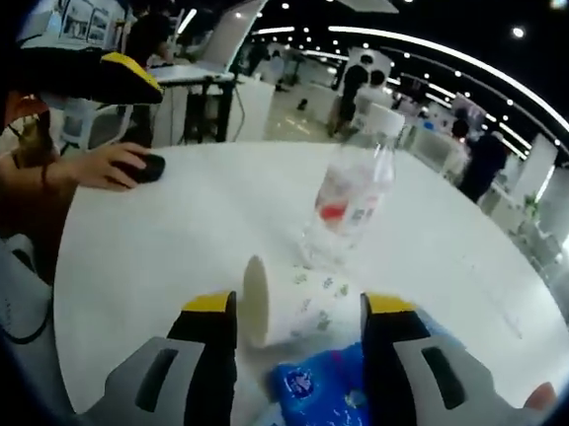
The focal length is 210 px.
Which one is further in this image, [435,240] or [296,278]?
[435,240]

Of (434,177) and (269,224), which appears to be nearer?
(269,224)

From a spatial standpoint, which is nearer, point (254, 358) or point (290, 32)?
point (254, 358)

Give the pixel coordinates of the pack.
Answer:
[307, 396]

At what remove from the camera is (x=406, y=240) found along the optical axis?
0.310 meters

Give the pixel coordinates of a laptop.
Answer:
(215, 39)

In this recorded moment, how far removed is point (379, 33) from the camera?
2.901 m

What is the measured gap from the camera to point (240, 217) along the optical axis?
263mm

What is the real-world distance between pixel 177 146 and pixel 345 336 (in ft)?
1.389

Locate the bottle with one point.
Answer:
(350,203)

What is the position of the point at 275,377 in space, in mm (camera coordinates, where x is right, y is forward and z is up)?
(-8, 113, -115)

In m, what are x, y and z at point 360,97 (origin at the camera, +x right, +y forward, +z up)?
(0.979, 2.316, 1.520)

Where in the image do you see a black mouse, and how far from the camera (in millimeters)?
[146, 169], 253 millimeters

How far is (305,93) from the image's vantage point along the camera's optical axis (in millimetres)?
4503

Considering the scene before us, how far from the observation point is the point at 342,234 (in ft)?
0.617

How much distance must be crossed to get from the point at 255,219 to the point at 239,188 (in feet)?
0.228

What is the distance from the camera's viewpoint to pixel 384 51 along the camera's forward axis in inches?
148.18

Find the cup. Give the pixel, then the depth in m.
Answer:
(293,303), 0.118 m

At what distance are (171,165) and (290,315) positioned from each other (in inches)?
12.42

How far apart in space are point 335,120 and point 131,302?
12.388ft

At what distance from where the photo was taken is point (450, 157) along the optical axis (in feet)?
5.425

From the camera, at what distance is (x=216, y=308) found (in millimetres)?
89
